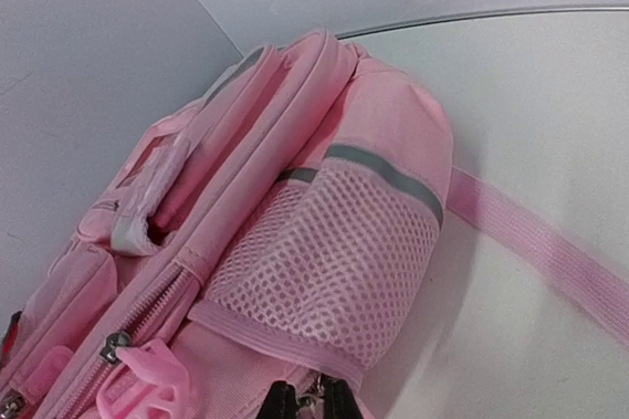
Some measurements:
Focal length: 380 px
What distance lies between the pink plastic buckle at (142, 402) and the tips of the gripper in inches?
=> 2.4 inches.
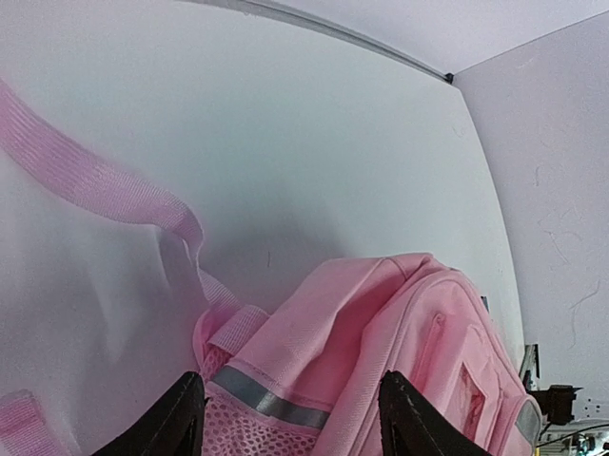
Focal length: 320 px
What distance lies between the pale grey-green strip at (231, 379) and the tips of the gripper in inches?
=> 1.6 inches.
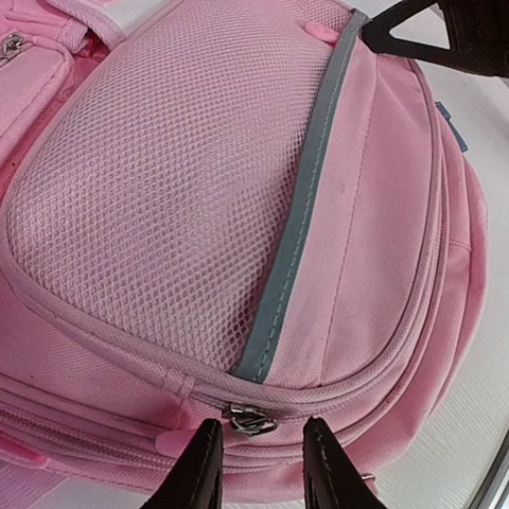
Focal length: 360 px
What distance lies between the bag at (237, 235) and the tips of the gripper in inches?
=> 2.3 inches.
